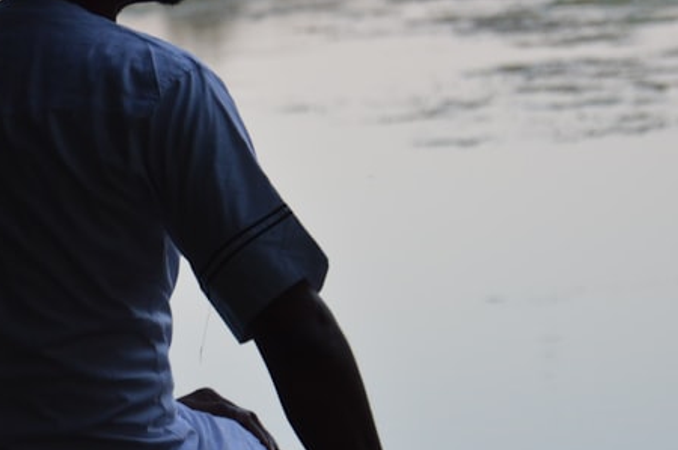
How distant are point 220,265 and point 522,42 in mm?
17209

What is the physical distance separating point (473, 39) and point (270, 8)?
379cm

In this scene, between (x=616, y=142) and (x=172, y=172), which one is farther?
(x=616, y=142)

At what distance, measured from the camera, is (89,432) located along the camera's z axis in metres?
3.72

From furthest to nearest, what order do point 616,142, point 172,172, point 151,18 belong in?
point 151,18 → point 616,142 → point 172,172

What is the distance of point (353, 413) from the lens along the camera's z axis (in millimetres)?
3707

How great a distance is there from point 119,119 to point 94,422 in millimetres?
276

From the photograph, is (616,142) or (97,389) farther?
(616,142)

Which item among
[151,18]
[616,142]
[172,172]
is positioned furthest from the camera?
[151,18]

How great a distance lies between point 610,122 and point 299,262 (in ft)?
43.3

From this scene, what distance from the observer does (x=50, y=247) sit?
3722 millimetres

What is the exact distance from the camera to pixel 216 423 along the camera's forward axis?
409 cm

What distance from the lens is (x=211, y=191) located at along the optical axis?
11.9 feet

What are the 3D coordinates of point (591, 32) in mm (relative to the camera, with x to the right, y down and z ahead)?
(1276, -976, 21124)

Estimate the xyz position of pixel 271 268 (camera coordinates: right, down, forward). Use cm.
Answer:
(-6, 4, 365)

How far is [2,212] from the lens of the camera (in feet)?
12.2

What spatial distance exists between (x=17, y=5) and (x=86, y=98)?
170 millimetres

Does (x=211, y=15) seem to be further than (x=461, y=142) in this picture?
Yes

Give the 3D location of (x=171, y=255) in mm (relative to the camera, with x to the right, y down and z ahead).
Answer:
(-155, 28, 3840)

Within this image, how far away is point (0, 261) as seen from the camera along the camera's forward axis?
3.75 m

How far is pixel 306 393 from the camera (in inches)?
145

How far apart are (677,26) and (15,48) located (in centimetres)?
1738

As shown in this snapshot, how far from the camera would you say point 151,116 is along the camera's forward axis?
12.0 feet
